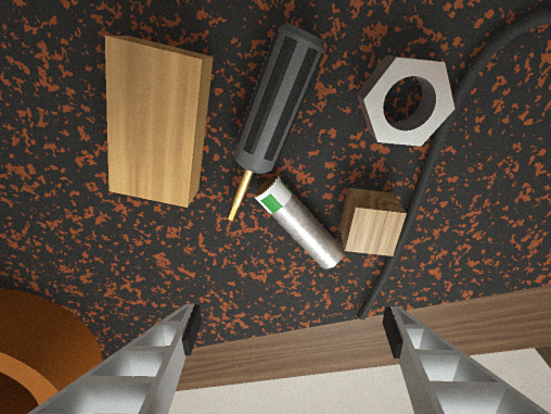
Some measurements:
which nearer the screwdriver @ (x=274, y=103) or the battery @ (x=298, y=222)	the screwdriver
the nut @ (x=426, y=110) / the cube @ (x=371, y=222) distance	63 mm
lens-to-block @ (x=155, y=118) distance	168 mm
the spot at pixel (x=161, y=278) depth estimate	242 mm
estimated 3D distance, the block @ (x=155, y=118) to the battery @ (x=298, y=222)	92 mm
the cube @ (x=371, y=222) depth estimate	184 mm
3D dist the screwdriver @ (x=274, y=103) to the spot at pixel (x=41, y=364)	223 mm
